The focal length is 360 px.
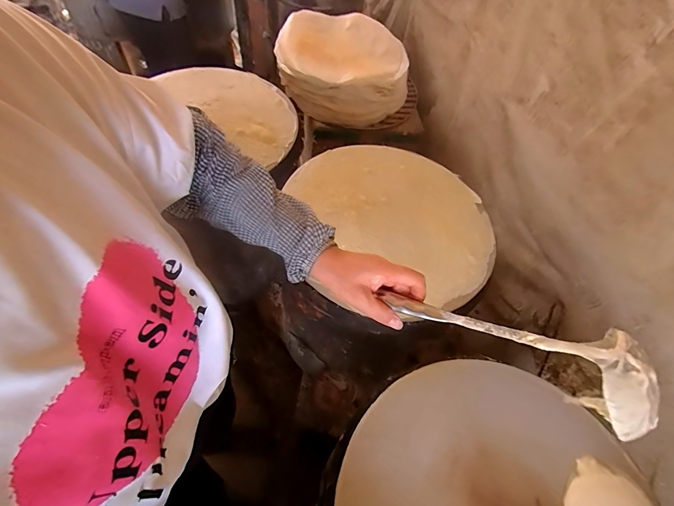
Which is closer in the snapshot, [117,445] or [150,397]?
[117,445]

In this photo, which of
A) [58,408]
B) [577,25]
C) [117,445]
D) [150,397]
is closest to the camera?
[58,408]

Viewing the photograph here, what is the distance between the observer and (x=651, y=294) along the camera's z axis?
589 mm

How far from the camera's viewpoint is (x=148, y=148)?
12.01 inches

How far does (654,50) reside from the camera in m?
0.572

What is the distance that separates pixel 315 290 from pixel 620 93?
60.8cm

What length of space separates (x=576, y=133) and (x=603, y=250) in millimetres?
231

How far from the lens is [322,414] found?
855 millimetres

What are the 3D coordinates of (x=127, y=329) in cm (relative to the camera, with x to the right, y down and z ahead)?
(-16.3, 6.0, 26.8)

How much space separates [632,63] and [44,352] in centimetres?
84.3

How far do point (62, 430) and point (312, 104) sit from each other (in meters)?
1.017

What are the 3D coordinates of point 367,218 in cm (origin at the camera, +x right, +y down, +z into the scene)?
(5.3, -6.0, 64.3)

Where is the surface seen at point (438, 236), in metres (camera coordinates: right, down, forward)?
(0.179, -0.027, 0.640)

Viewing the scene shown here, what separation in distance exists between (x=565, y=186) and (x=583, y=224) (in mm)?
88

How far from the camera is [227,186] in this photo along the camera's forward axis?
40.5 centimetres

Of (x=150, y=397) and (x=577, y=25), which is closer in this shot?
(x=150, y=397)

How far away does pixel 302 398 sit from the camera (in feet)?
3.040

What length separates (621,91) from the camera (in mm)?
624

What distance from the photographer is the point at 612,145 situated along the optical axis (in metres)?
0.643

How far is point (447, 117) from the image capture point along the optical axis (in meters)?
1.178

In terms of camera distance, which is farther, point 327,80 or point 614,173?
point 327,80

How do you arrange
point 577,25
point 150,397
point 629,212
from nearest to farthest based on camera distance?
point 150,397 < point 629,212 < point 577,25

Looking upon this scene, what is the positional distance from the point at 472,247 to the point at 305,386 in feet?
1.916
